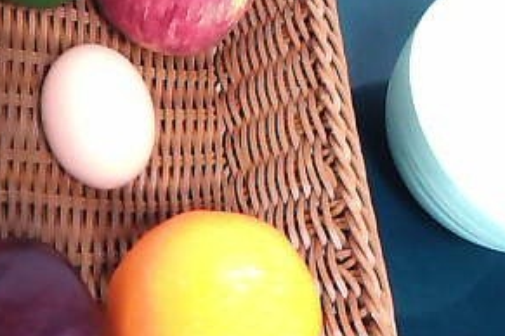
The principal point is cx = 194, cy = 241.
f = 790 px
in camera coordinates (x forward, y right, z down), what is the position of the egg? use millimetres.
(297, -37, -52)
